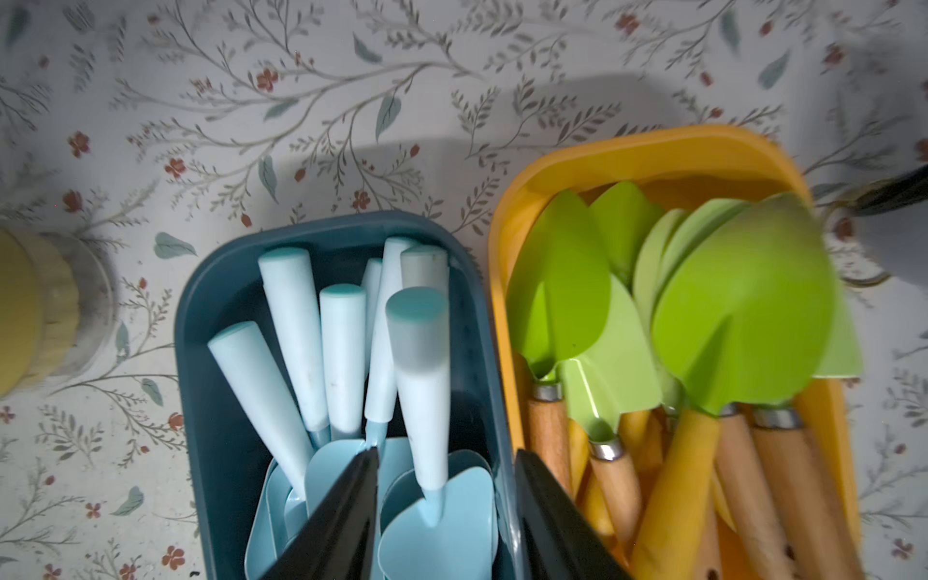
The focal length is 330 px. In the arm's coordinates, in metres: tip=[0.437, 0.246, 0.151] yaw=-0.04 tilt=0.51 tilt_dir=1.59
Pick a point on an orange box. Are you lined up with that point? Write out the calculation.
Orange box: pixel (720, 148)
Going straight down, the gripper lands at: (457, 369)
Gap right in the picture: about 0.141 m
Gap up in the picture: about 0.124 m
Picture right, in the arm's axes = (cos(yaw), sin(yaw)) = (cos(-0.04), sin(-0.04)) = (0.999, -0.040)
Picture up, in the arm's axes = (-sin(yaw), cos(yaw)) = (0.040, 0.999)
Move = gap right * picture right + gap up * picture up = 0.141 * (0.999, -0.040) + 0.124 * (0.040, 0.999) = (0.146, 0.118) m
Goal = tip + move = (0.437, 0.246) + (0.146, 0.118) = (0.583, 0.364) m
Length of the move = sqrt(0.146^2 + 0.118^2) = 0.188 m
Lined up (within 0.02 m)? 0.188 >= 0.02, so no
